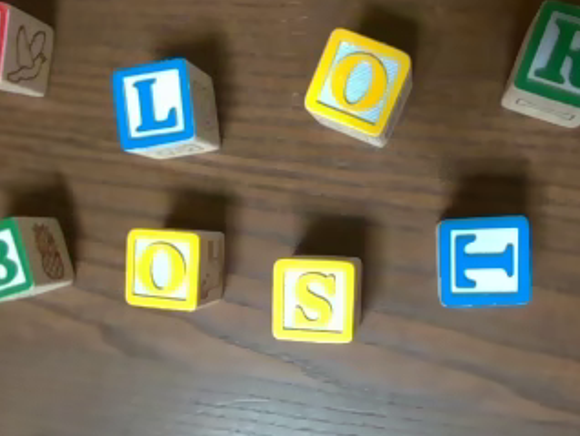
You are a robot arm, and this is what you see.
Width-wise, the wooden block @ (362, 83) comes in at 0.033m.
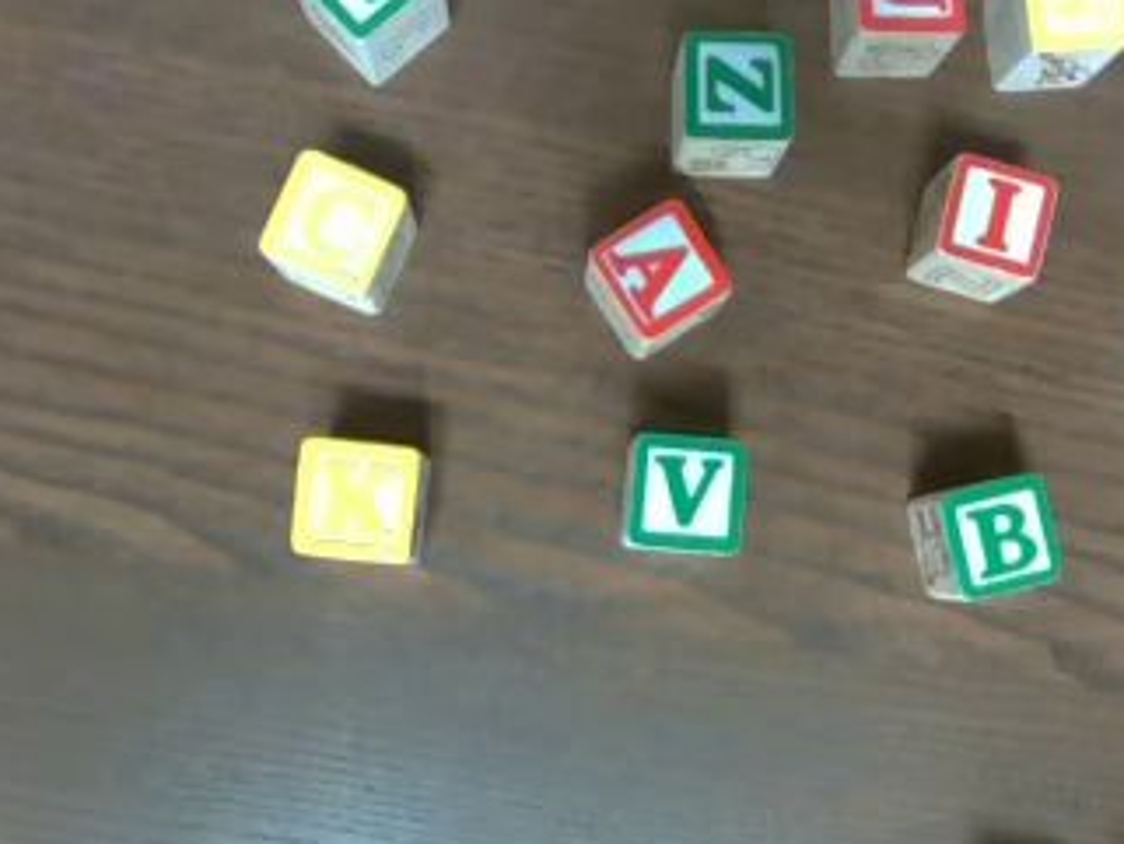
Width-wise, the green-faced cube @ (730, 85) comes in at 0.032m.
